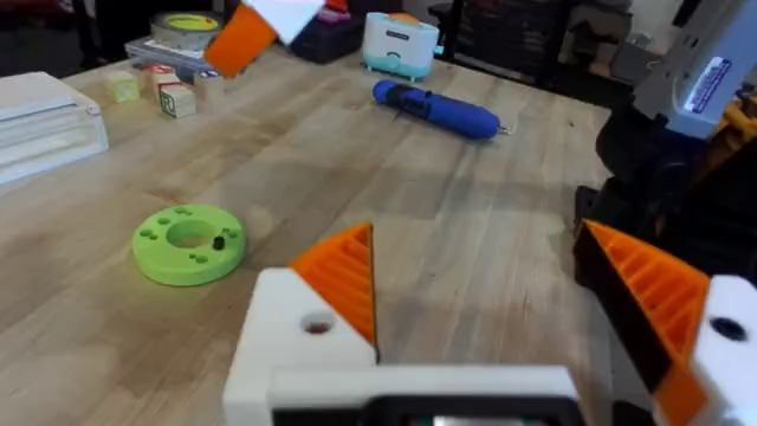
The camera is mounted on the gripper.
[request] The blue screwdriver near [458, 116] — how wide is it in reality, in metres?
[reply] Somewhere near 0.042 metres.
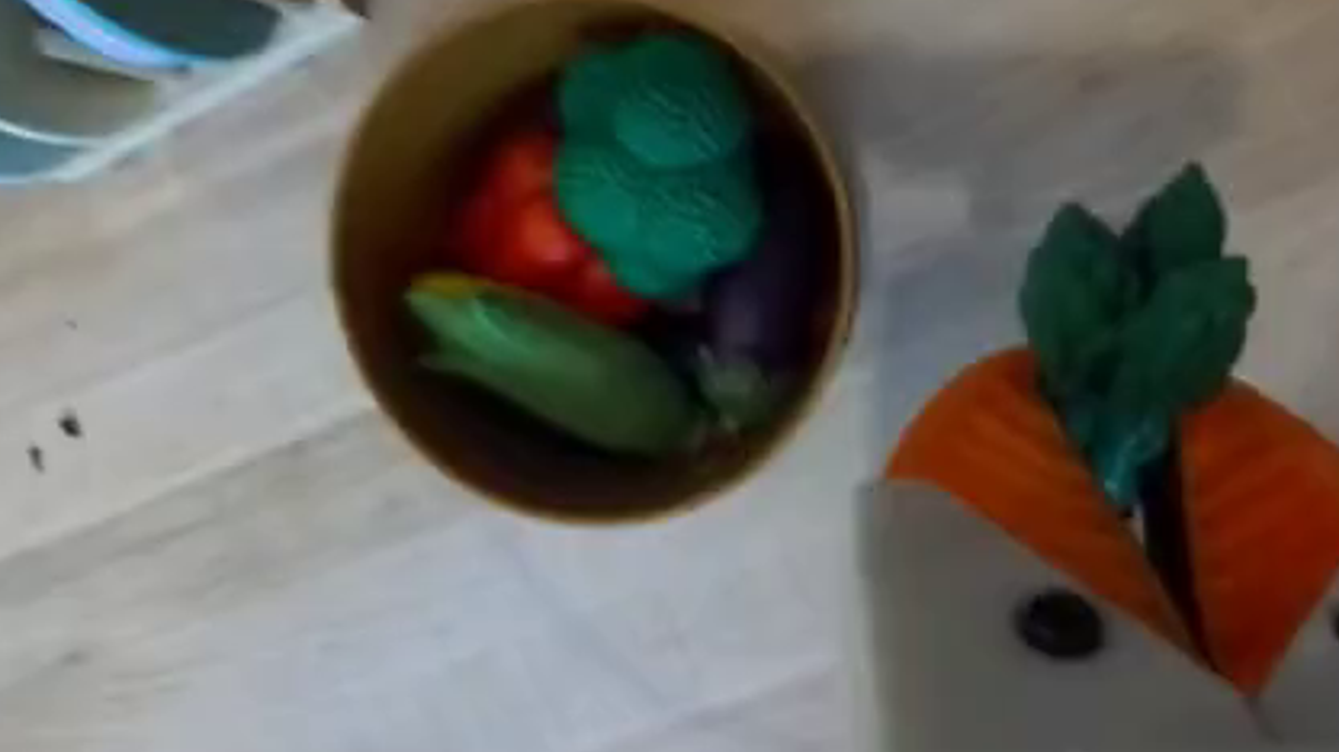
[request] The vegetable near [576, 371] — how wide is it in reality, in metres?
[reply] Somewhere near 0.031 metres.
